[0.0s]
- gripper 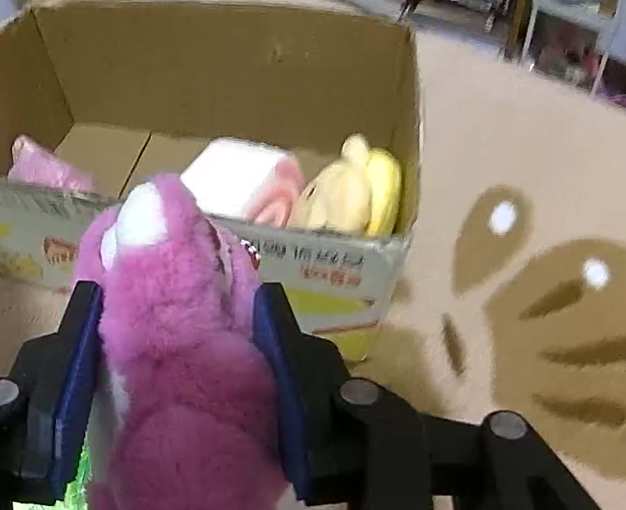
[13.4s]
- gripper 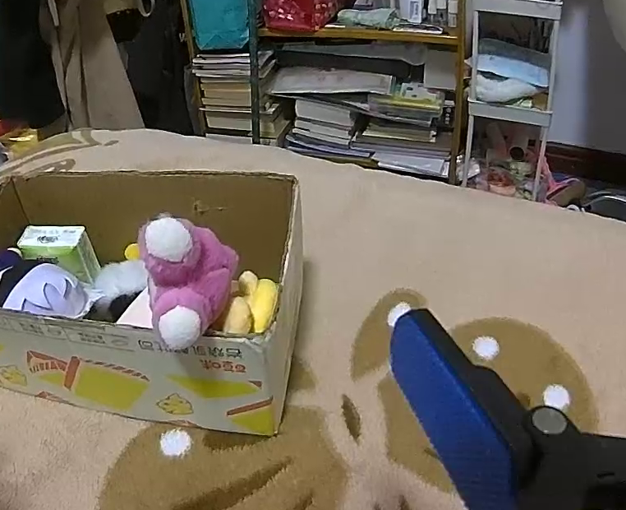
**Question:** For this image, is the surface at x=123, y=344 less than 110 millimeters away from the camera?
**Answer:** No.

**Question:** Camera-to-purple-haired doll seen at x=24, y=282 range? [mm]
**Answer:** 282 millimeters.

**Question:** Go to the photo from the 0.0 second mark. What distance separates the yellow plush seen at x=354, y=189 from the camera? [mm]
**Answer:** 190 millimeters.

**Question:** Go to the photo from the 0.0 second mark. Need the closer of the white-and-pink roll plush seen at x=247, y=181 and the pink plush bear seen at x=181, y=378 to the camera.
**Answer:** The pink plush bear.

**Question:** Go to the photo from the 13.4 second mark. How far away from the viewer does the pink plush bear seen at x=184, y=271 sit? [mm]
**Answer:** 233 millimeters.

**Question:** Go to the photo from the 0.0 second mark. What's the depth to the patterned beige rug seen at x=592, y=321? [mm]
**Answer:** 278 millimeters.

